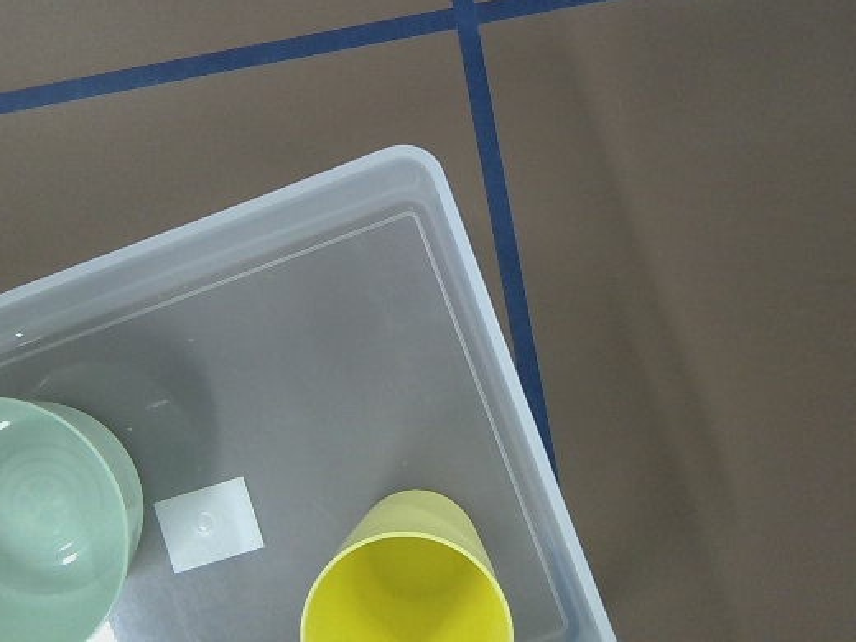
object width the white label ... 4.5 centimetres
the white label depth ... 36.3 centimetres
the mint-green bowl at (12, 511) distance from the yellow cup at (409, 576) ... 19.0 centimetres
